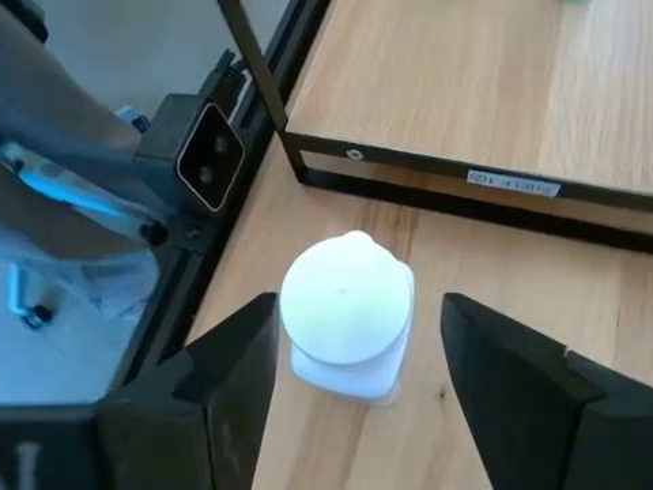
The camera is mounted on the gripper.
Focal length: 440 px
closest to lens, the spot at 441,19 or the spot at 82,49 ... spot at 441,19
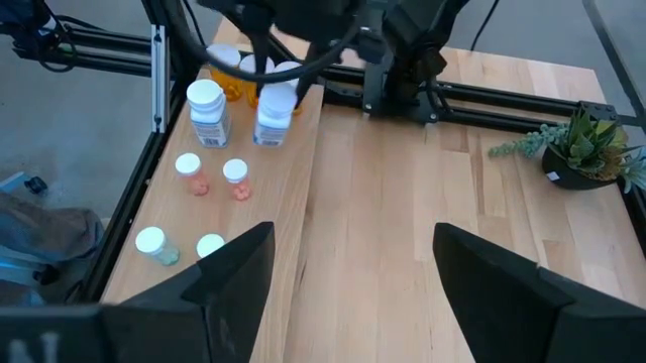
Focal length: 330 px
closest to lens, the spot at 259,165 or the spot at 479,270 ... spot at 479,270
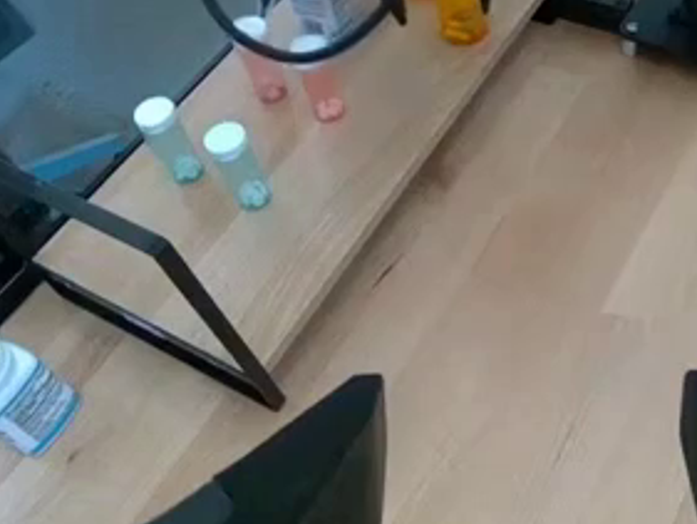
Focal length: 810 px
closest to lens, the spot at 643,172 or the spot at 638,348 ... spot at 638,348
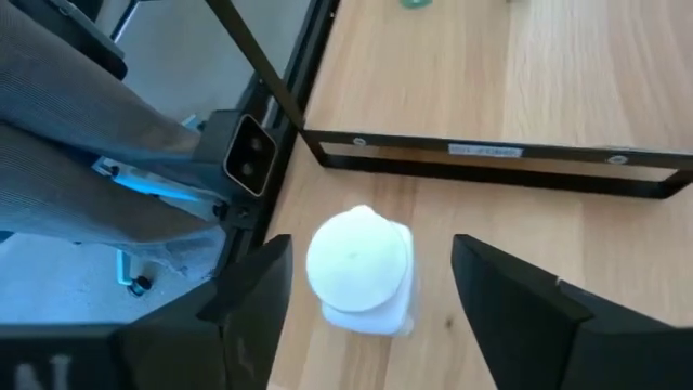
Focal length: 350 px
closest to lens, the spot at 168,287 or the spot at 449,178 ... spot at 449,178
